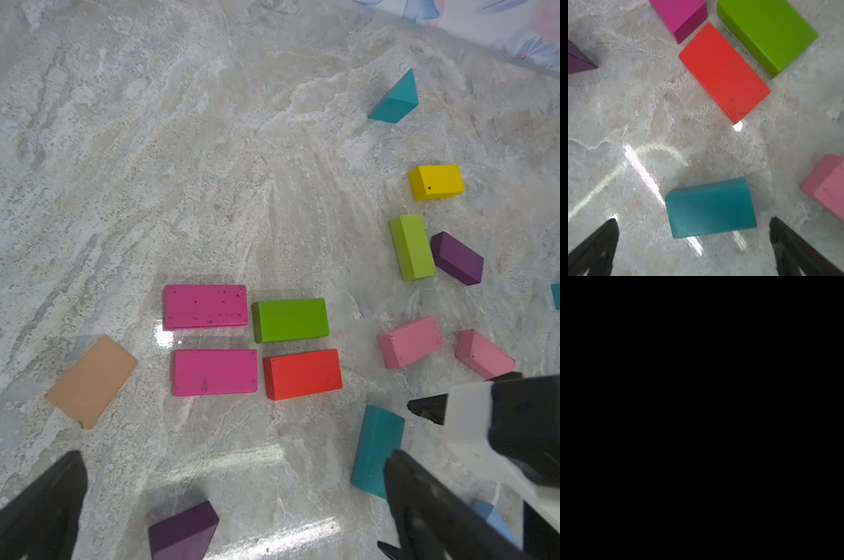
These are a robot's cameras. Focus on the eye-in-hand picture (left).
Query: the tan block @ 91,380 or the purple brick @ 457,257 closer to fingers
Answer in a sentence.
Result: It would be the tan block.
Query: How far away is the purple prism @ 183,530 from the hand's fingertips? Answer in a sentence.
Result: It measures 13.1 cm.
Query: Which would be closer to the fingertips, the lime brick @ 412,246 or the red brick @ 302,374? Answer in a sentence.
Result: Go with the red brick.
